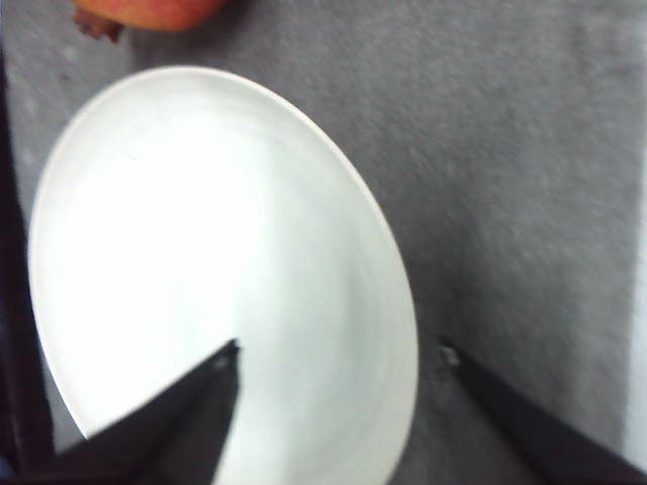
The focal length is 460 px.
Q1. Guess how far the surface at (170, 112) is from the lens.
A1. Estimated at 7.8 inches.

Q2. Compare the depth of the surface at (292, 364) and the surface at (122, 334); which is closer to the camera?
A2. The surface at (292, 364), I think.

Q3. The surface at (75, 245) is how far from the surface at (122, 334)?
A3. Roughly 2.1 inches.

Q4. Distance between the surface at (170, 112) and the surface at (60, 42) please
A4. ~3.8 inches

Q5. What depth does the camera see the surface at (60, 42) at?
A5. Looks like 9.4 inches.

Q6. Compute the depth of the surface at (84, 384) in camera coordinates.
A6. I'd say 9.6 inches.

